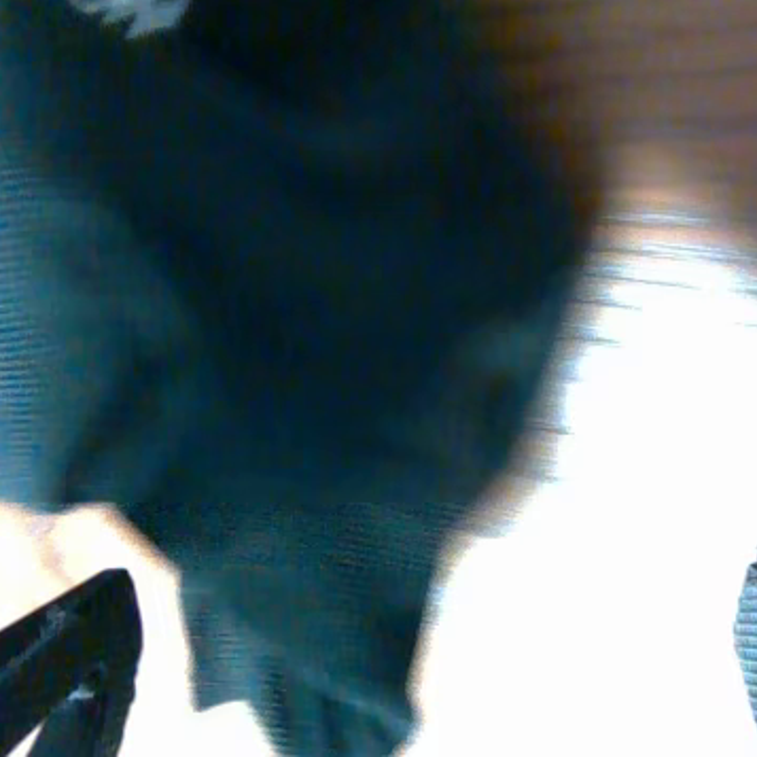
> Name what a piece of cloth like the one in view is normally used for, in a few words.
Wiping or covering things, or being worn
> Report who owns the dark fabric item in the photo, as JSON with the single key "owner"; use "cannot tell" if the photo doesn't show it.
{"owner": "cannot tell"}
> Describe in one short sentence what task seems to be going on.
A gripper seems to be handling a piece of dark fabric, though the blur makes the exact task unclear.
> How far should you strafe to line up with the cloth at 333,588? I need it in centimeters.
1cm left.
